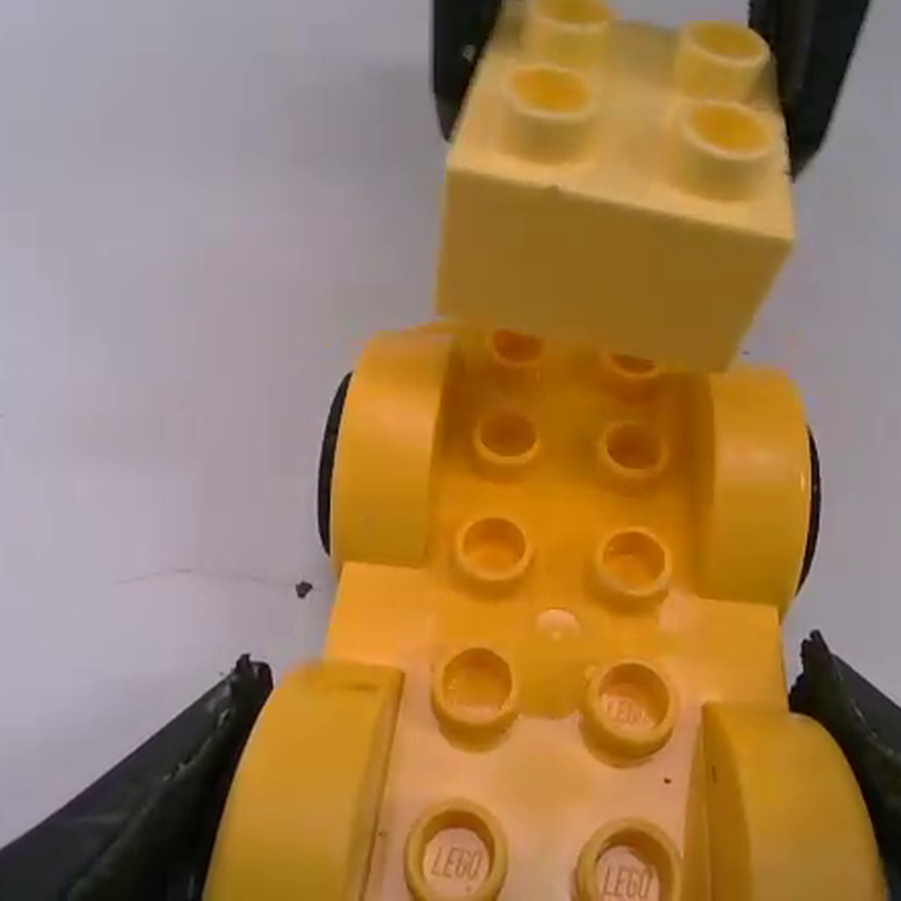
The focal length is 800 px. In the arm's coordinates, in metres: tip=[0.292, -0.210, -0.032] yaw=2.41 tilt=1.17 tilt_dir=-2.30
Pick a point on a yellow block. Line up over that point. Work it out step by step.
Yellow block: at (614, 251)
Going straight down, the gripper lands at: (514, 708)
Gap right in the image ≈ 0.010 m
Gap up in the image ≈ 0.025 m
Image right, in the arm's axes = (cos(yaw), sin(yaw)) = (cos(2.41), sin(2.41)) = (-0.744, 0.668)
Image up, in the arm's axes = (-sin(yaw), cos(yaw)) = (-0.668, -0.744)
Move = gap right · image right + gap up · image up = 0.010 · (-0.744, 0.668) + 0.025 · (-0.668, -0.744) = (-0.024, -0.012) m
Target = tip + move = (0.292, -0.210) + (-0.024, -0.012) = (0.268, -0.222) m
Length of the move = √((-0.024)² + (-0.012)²) = 0.027 m
Already lined up (within 0.02 m)? 0.027 ≥ 0.02, so no
